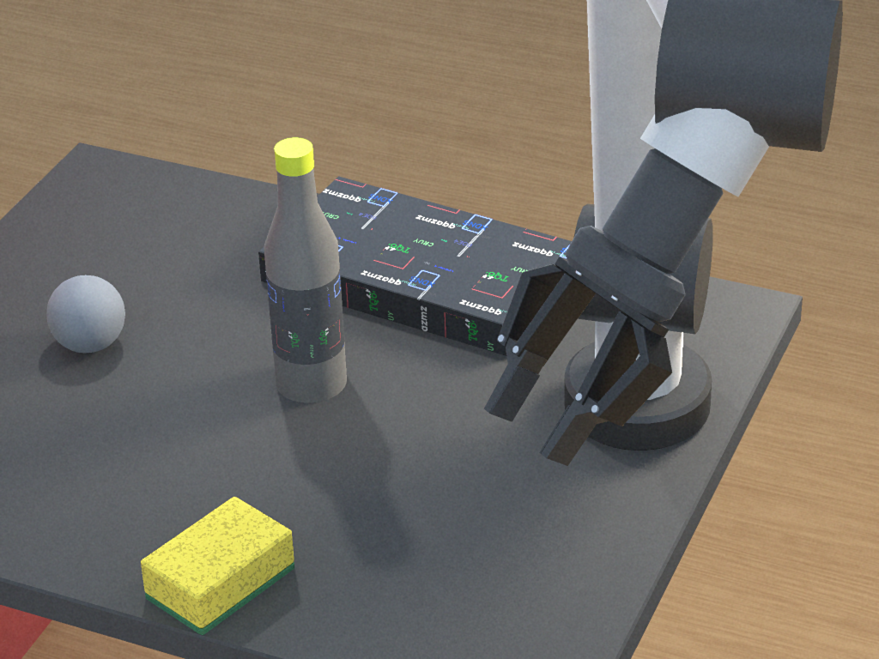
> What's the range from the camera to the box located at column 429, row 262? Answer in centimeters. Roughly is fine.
203
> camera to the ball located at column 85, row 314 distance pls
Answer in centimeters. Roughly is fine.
195
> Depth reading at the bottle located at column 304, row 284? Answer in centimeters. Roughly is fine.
186
